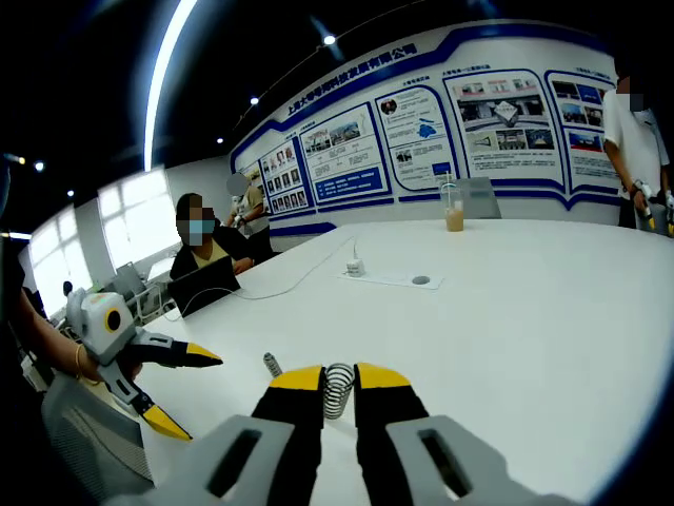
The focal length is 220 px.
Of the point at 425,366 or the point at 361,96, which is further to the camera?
the point at 361,96

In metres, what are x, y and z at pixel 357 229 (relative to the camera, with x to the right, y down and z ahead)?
(0.083, -0.159, 1.117)

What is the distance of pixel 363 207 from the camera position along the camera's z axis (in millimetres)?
2599

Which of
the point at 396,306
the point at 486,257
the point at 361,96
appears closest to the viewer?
the point at 396,306

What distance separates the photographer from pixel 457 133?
60.84 inches

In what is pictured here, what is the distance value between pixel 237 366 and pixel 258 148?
3978 mm

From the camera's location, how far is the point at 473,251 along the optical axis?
1.740 ft

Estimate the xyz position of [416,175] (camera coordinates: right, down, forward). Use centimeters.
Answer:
(75.1, -84.6, 200.3)

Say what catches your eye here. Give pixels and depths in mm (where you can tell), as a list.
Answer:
- spring (338,388)
- table (316,316): 420 mm

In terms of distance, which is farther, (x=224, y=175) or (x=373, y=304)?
(x=224, y=175)

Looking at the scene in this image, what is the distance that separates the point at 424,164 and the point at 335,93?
1.385 metres

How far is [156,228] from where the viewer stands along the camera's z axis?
10.792 feet

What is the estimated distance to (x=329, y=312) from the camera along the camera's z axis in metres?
0.425

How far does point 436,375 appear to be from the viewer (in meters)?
0.222

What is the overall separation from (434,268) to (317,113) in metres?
2.703

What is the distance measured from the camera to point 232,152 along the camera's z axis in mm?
4036

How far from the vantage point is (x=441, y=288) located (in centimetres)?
40.7

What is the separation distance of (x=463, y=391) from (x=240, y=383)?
0.303m
